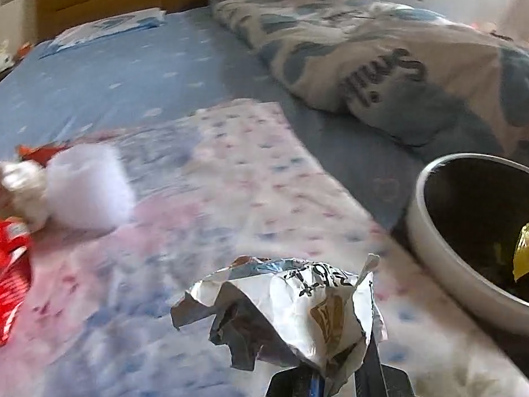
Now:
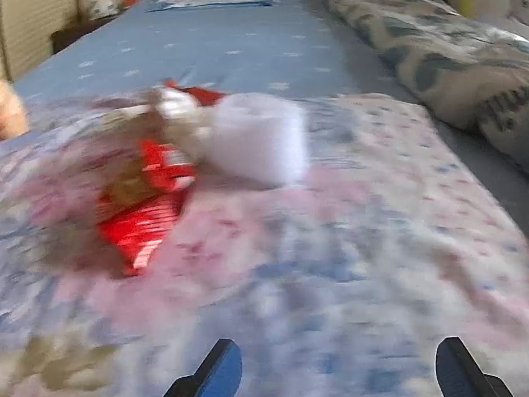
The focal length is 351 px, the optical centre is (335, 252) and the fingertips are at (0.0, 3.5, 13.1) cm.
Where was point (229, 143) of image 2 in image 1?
[62, 201]
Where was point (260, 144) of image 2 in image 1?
[85, 195]
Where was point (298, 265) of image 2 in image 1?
[121, 308]
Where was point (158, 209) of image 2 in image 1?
[11, 281]
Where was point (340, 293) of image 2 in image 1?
[156, 329]
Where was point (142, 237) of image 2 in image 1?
[4, 309]
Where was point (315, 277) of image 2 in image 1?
[135, 318]
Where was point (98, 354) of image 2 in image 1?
out of view
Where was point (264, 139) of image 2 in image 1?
[87, 190]
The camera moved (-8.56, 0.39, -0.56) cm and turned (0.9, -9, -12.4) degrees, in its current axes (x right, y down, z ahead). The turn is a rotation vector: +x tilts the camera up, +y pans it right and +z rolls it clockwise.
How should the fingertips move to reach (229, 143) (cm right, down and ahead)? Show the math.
In image 1: (62, 201)
Lens distortion: too large to triangulate
Depth by eye ≈ 24.3 cm
Right of the camera ≈ -7.9 cm
Down from the camera ≈ -8.1 cm
From the fingertips = (right, down, depth) - fingertips = (-7.9, -8.1, 24.3) - (0.0, 3.5, 13.1) = (-7.9, -11.6, 11.2) cm
Would closing now pinch that exact spot? no
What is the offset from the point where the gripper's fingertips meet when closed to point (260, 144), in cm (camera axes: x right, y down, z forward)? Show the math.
In image 1: (85, 195)
Lens distortion: too large to triangulate
Depth by eye ≈ 24.3 cm
Right of the camera ≈ -5.5 cm
Down from the camera ≈ -7.9 cm
From the fingertips = (right, down, depth) - fingertips = (-5.5, -7.9, 24.3) - (0.0, 3.5, 13.1) = (-5.5, -11.4, 11.2) cm
Would closing now pinch that exact spot? no
